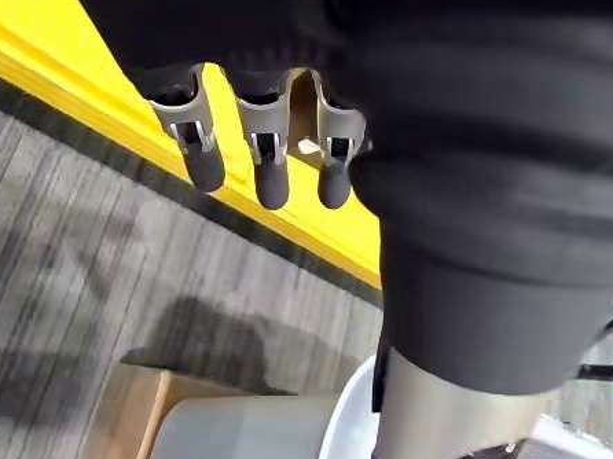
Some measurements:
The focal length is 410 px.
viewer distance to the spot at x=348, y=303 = 81.3 cm
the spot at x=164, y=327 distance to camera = 61.6 cm
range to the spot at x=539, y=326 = 6.0 cm
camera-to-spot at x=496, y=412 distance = 6.6 cm
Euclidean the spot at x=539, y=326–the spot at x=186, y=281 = 62.9 cm
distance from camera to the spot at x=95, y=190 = 59.9 cm
